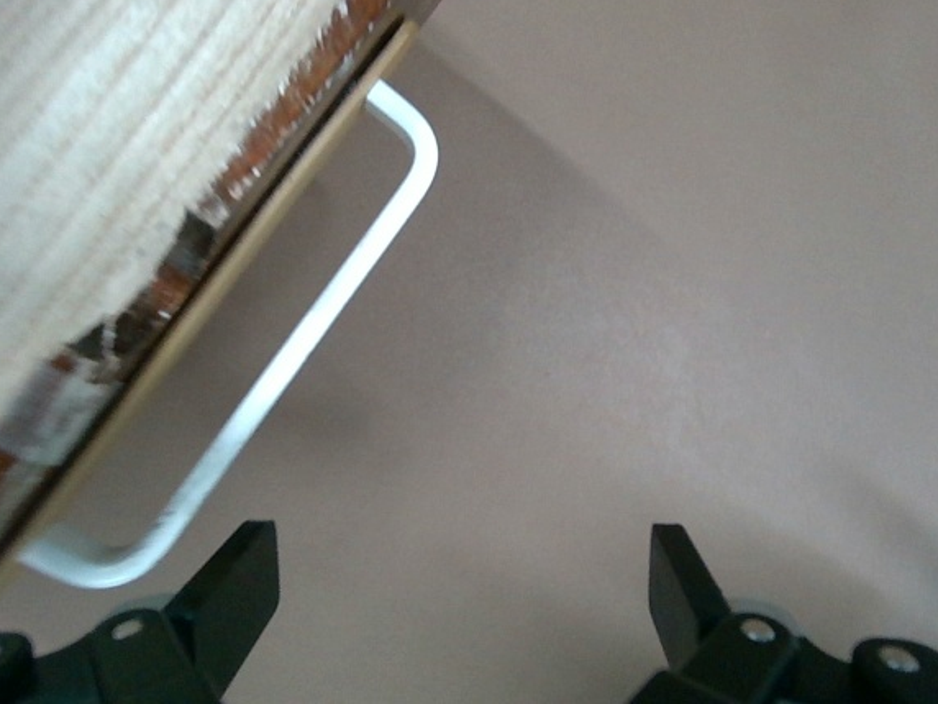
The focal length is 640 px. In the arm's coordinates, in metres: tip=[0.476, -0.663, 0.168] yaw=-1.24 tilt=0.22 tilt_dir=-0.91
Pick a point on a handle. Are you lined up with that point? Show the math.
Handle: at (63, 555)
Going straight down, the gripper lands at: (417, 429)
Error right in the image ≈ -0.105 m
Error up in the image ≈ -0.001 m
Image right, in the arm's axes = (cos(yaw), sin(yaw)) = (cos(-1.24), sin(-1.24)) = (0.325, -0.946)
Image up, in the arm's axes = (-sin(yaw), cos(yaw)) = (0.946, 0.325)
Move = error right × image right + error up × image up = -0.105 × (0.325, -0.946) + (-0.001) × (0.946, 0.325) = (-0.035, 0.099) m
New position = tip + move = (0.476, -0.663) + (-0.035, 0.099) = (0.441, -0.564) m
Distance to move = √((-0.035)² + 0.099²) = 0.105 m
Lined up (within 0.02 m)? 0.105 ≥ 0.02, so no
